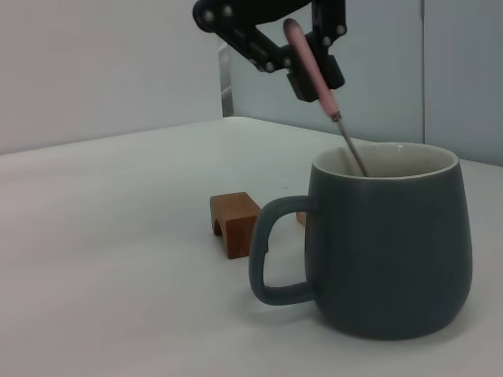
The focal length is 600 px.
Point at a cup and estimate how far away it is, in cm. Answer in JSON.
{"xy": [388, 238], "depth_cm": 29.5}
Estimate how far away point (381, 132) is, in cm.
75.8
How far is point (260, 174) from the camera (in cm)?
63.6
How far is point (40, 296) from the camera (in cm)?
37.4
